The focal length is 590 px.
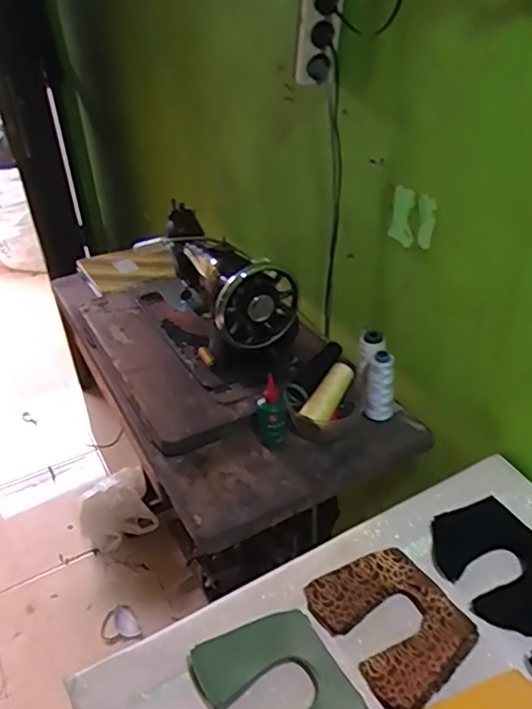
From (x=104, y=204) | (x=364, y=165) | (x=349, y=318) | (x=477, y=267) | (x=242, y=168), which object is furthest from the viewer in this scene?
(x=104, y=204)

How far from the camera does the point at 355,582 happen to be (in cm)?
66.9

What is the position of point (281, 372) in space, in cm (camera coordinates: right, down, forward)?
(2.7, 3.1, 104.7)

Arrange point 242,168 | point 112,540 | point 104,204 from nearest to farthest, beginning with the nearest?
point 242,168 < point 112,540 < point 104,204

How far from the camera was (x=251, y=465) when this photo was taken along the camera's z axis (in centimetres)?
86.8

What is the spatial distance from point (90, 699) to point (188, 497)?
0.271 meters

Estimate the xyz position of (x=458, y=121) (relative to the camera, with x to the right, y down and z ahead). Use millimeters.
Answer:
(242, -293, 746)

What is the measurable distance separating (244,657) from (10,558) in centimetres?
134.7

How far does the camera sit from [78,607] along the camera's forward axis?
1548 millimetres

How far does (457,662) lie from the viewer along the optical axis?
0.611 m

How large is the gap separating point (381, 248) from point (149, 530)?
1087 millimetres

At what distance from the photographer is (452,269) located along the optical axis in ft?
2.764

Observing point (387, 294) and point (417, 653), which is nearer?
point (417, 653)

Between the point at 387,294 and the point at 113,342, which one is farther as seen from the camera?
the point at 113,342

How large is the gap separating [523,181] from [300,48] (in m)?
0.408

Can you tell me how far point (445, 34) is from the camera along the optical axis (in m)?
0.715

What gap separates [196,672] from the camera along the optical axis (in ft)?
1.929

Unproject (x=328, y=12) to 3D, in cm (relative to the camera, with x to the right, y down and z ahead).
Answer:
(9.1, -49.7, 86.2)

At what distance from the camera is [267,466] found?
2.820ft

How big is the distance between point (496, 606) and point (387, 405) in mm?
343

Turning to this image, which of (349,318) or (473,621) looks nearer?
(473,621)

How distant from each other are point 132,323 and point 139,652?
0.676m

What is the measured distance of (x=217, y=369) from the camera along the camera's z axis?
103.2 cm
